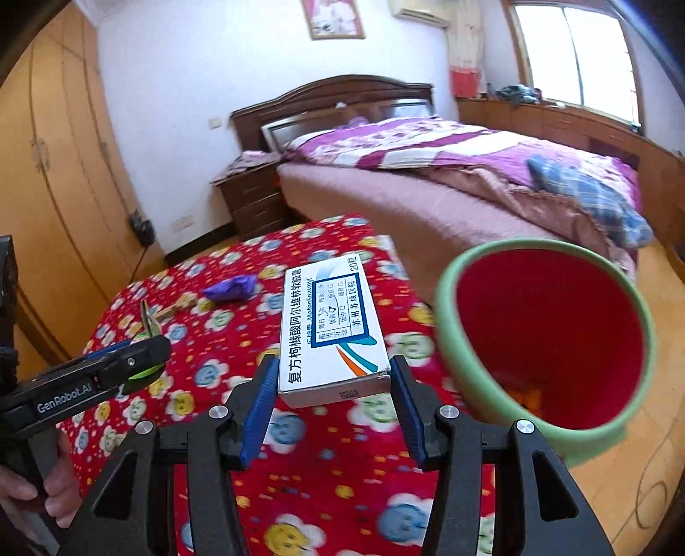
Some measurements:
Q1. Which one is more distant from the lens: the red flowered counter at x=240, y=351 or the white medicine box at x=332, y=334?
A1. The red flowered counter.

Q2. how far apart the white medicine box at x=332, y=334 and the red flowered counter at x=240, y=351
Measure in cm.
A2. Roughly 16.3 centimetres.

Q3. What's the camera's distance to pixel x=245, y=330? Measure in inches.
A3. Roughly 10.8 inches.

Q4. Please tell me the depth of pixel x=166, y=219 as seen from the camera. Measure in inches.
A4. Roughly 67.1 inches.

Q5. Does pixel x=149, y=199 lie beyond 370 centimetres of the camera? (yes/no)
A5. No.

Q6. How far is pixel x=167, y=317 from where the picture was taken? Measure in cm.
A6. Roughly 32.8 centimetres.

